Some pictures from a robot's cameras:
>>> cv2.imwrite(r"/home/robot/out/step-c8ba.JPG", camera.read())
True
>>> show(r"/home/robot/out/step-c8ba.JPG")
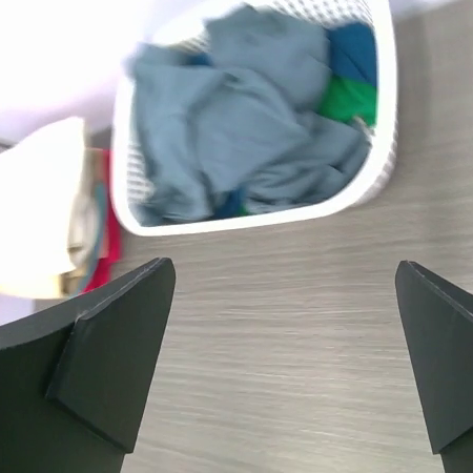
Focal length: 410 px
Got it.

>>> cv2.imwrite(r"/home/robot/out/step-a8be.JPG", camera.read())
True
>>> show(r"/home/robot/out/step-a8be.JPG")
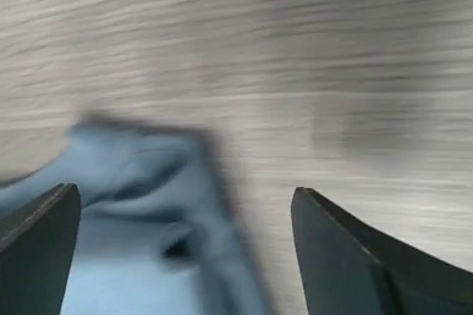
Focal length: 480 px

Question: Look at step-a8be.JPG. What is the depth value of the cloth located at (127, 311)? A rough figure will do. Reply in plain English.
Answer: 0.22 m, roughly.

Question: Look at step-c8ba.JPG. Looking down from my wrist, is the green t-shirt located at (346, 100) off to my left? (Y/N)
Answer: N.

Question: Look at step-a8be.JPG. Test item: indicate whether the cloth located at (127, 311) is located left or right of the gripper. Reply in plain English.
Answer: The answer is left.

